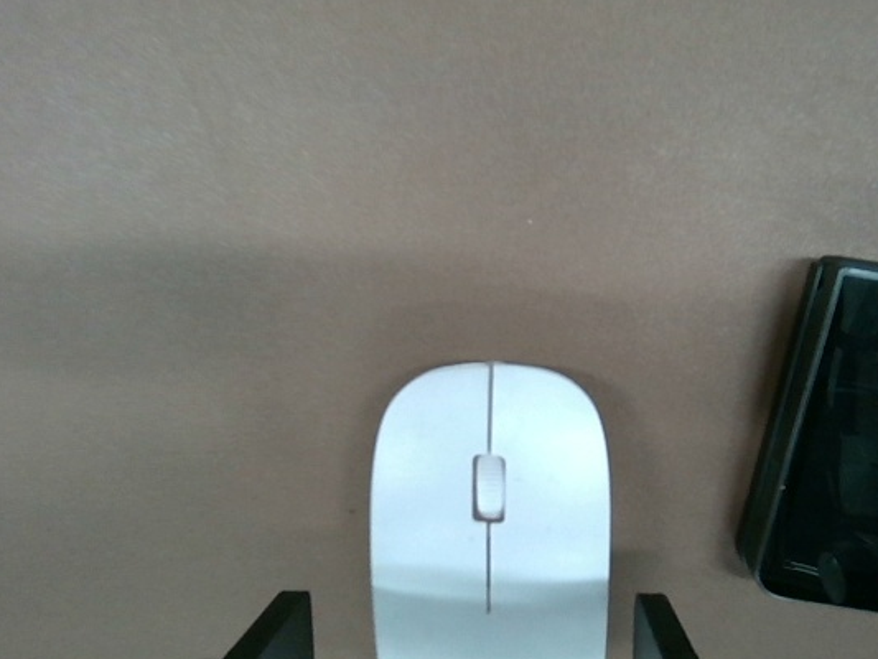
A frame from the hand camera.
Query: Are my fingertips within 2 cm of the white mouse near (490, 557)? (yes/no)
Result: No
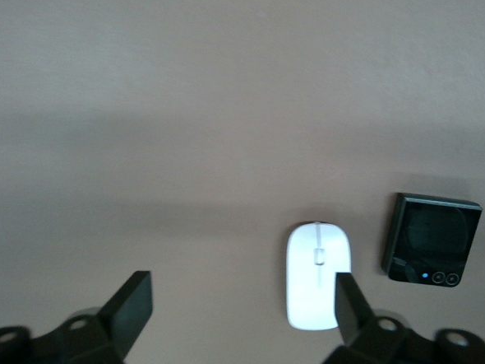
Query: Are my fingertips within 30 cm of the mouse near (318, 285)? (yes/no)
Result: Yes
